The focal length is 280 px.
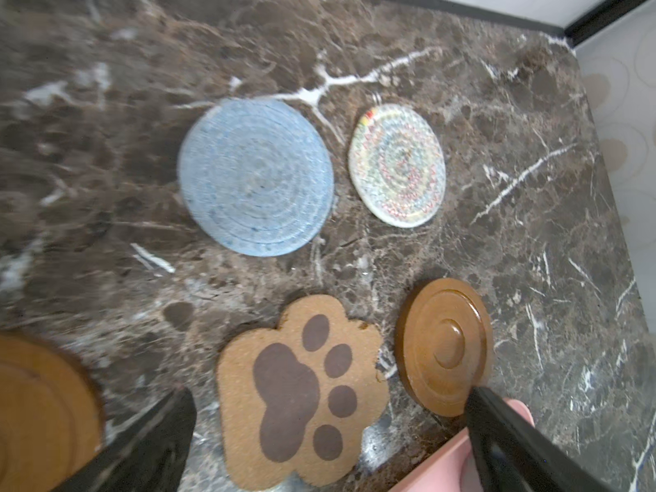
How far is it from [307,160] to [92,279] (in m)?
0.149

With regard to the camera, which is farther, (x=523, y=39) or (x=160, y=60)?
(x=523, y=39)

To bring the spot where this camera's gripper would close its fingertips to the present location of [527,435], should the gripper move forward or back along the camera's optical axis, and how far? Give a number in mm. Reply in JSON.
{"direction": "back", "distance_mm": 25}

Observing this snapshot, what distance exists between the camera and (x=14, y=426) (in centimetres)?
12.8

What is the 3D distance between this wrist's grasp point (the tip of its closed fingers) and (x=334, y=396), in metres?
0.113

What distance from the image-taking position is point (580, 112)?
42.0 cm

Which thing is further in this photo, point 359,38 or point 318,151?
point 359,38

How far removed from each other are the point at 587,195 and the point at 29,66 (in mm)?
593

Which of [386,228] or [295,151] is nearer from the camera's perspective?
[295,151]

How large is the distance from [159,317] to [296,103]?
0.172 m

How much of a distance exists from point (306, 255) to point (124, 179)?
0.396 feet

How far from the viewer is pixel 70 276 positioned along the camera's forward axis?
5.85 inches

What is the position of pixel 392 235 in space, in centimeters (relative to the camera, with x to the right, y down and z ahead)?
(5.7, -0.8, 24.3)

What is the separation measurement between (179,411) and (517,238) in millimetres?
355

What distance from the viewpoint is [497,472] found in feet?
0.261

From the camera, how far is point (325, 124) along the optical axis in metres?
0.228

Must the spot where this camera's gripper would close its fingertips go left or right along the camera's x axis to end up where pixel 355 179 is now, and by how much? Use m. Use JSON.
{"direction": "right", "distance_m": 0.022}

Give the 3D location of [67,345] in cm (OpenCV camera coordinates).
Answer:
(-13.5, 4.8, 14.4)

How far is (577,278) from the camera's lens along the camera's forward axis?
1.179 ft

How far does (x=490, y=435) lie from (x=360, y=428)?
0.143 meters

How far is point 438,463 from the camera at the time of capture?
0.216m

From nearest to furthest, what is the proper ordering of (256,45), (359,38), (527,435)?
1. (527,435)
2. (256,45)
3. (359,38)

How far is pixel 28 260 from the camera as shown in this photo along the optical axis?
14.3 centimetres

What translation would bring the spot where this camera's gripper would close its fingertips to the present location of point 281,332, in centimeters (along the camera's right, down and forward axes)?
(-3.1, 0.3, 9.1)

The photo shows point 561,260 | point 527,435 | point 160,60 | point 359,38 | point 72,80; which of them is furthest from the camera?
point 561,260

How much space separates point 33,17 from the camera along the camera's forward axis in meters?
0.156

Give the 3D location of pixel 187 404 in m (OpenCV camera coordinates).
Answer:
(-0.045, 0.048, 0.089)
